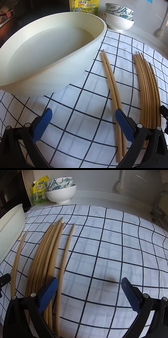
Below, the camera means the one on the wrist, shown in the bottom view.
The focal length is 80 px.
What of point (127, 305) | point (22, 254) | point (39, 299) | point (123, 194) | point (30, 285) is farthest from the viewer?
point (123, 194)

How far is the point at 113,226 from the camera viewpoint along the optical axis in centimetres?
18.2

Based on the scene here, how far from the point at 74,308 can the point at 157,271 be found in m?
0.176

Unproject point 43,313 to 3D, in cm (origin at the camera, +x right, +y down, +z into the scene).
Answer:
(-6.8, 9.3, 8.9)

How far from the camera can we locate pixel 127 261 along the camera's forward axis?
13.1 cm

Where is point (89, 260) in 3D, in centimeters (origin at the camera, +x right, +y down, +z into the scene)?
(0.9, 1.1, 13.9)

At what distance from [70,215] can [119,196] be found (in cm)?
25.8

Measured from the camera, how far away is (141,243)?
5.96 inches

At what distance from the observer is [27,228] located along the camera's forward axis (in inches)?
8.45

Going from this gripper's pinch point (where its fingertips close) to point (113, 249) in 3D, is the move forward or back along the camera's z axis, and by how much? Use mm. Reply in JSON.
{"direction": "forward", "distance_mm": 20}

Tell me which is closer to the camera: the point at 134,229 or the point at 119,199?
the point at 134,229

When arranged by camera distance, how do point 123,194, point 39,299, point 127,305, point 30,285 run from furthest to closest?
point 123,194 > point 30,285 > point 127,305 > point 39,299

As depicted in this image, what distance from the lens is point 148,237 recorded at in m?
0.158

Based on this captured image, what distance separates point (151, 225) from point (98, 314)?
24.3 cm

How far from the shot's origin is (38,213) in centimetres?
24.3

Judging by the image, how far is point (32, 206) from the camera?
1.137ft

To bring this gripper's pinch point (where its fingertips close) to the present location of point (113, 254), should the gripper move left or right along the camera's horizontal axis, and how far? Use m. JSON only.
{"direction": "right", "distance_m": 0.044}

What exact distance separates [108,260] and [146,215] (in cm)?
31.4

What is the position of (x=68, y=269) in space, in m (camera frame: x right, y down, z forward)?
(-0.027, 0.026, 0.131)

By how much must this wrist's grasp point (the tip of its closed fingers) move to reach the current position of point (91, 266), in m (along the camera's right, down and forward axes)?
(0.002, -0.023, 0.006)

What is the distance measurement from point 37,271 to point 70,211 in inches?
7.33

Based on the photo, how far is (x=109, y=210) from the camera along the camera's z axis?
183 millimetres

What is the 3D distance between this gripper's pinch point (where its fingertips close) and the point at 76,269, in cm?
2.9

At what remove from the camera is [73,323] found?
84 millimetres

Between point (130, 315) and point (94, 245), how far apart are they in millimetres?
146

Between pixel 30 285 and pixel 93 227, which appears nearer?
pixel 30 285

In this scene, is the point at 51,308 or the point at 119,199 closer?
the point at 51,308
